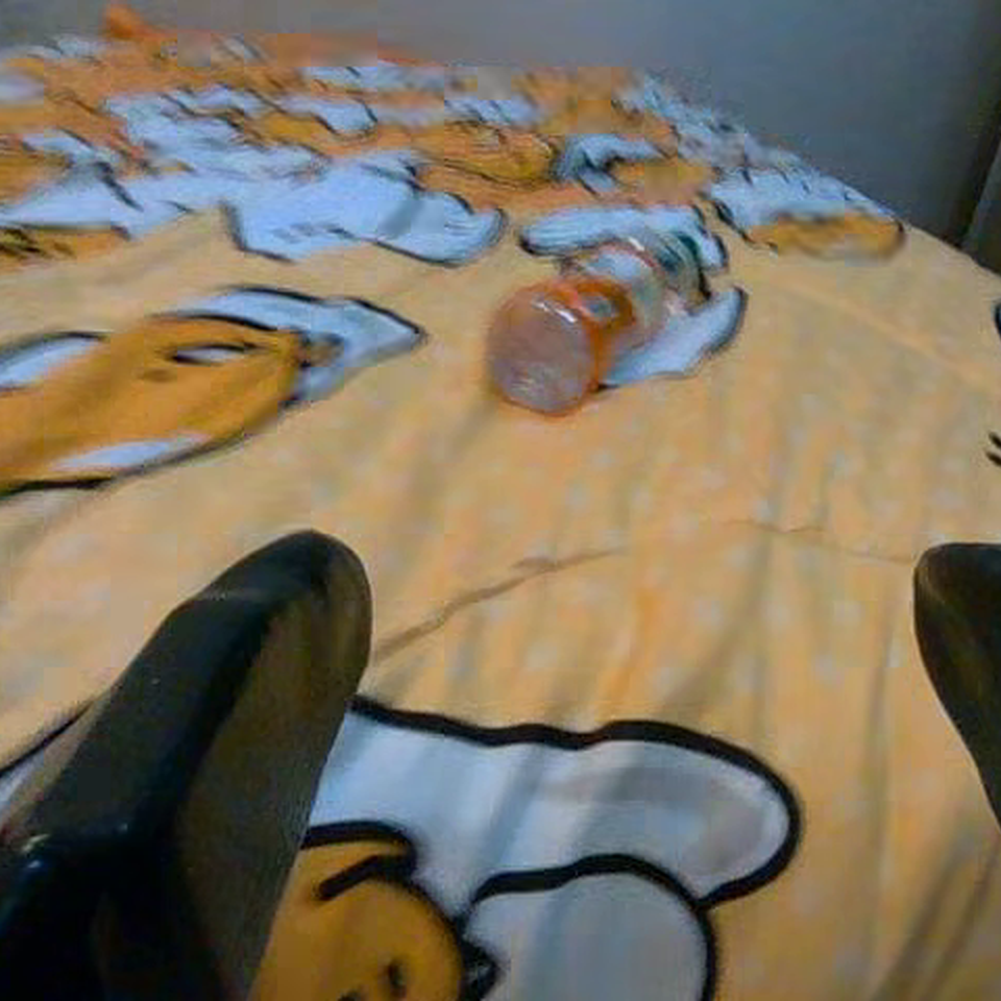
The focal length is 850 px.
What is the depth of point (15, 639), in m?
0.237
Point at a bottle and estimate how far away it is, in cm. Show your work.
Position in the image: (566, 328)
Edge pixels: (557, 277), (624, 351)
Span in the image = √((624 − 557)² + (351 − 277)²) = 100 px
Real span ≈ 4.4 cm
Distance from the camera = focal length × real span ÷ span in the image = 850 × 4.4 ÷ 100 = 37.4 cm
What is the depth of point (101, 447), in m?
0.299
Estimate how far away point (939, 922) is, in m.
0.246
